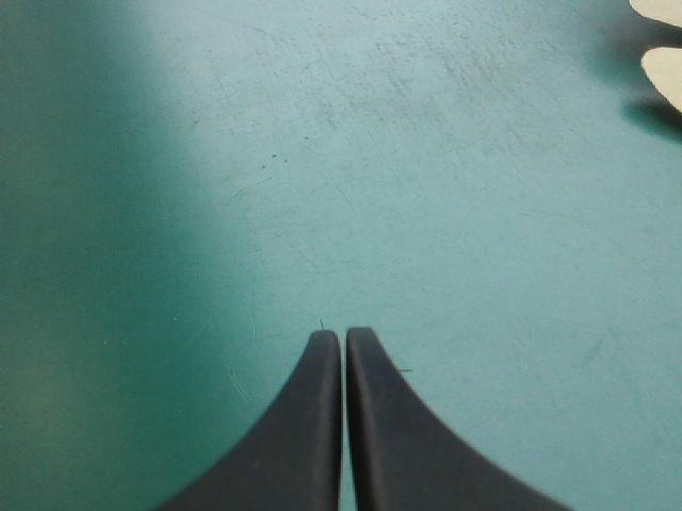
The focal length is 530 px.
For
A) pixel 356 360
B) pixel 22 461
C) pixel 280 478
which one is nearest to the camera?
pixel 280 478

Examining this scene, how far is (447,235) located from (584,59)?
23.6cm

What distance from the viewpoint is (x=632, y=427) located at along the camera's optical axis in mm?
252

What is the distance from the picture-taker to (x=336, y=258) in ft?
1.065

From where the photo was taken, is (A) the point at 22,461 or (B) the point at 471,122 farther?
(B) the point at 471,122

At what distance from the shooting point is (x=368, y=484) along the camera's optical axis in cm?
6.9

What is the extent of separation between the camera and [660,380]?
26.6 cm

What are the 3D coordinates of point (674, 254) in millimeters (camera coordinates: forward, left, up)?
(315, -199, -15)

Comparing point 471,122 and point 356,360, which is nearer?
point 356,360

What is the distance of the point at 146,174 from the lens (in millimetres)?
382

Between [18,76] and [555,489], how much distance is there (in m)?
0.509

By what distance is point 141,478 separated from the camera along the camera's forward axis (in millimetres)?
247

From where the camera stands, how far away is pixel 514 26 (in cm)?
48.9

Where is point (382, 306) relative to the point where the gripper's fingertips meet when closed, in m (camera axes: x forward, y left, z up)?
(0.181, -0.024, -0.013)

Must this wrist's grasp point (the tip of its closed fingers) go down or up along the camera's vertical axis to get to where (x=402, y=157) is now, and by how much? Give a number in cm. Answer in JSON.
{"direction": "up", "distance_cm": 8.4}

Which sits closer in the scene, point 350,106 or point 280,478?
point 280,478

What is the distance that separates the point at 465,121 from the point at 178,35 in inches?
11.25

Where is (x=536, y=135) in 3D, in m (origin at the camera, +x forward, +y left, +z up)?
(0.390, -0.147, 0.069)

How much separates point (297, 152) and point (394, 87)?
4.27 inches

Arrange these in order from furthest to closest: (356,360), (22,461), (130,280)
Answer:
(130,280)
(22,461)
(356,360)

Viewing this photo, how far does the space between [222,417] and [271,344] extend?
4.5 centimetres

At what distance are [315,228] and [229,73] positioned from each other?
0.196 meters

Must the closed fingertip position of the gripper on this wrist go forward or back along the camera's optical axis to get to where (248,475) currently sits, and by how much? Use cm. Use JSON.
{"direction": "back", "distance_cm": 5.4}

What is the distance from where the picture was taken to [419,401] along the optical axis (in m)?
0.086

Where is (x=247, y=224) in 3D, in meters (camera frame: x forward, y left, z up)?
(0.346, 0.059, 0.003)

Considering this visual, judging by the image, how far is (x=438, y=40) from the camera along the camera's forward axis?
1.575 feet

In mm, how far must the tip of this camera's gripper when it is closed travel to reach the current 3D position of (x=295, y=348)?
171
